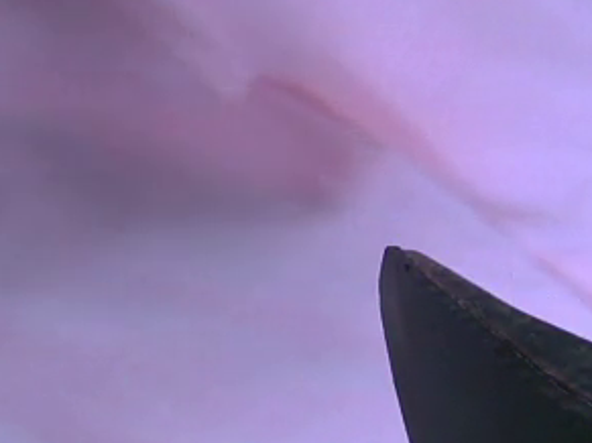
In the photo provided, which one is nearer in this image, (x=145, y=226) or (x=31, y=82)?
(x=31, y=82)

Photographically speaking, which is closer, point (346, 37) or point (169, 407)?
point (346, 37)

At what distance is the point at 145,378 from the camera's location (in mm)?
193

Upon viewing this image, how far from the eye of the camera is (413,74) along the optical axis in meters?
0.183

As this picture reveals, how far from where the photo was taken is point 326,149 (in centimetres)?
18.4

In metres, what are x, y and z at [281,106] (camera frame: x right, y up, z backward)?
(-0.003, 0.025, -0.176)

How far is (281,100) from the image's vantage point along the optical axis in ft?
0.575

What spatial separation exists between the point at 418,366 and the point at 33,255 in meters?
0.086

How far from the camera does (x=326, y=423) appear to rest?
21.9cm

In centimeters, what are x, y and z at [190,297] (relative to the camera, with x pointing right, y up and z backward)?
(-2.5, -1.8, -18.8)

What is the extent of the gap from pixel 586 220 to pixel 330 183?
0.075 m

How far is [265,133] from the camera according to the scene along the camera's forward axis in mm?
177

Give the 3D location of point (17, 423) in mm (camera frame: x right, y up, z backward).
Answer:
(-66, -48, -185)

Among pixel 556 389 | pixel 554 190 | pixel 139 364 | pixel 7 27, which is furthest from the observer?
pixel 554 190

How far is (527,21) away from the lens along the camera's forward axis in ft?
0.611

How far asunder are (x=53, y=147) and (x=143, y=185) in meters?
0.022

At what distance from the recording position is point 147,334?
188 mm

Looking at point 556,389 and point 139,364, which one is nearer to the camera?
point 556,389

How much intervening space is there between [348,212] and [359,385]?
52 millimetres

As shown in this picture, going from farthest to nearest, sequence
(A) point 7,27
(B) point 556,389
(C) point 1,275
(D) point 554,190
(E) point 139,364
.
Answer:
(D) point 554,190
(E) point 139,364
(C) point 1,275
(A) point 7,27
(B) point 556,389

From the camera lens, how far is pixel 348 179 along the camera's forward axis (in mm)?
190

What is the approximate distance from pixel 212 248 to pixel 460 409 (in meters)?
0.084
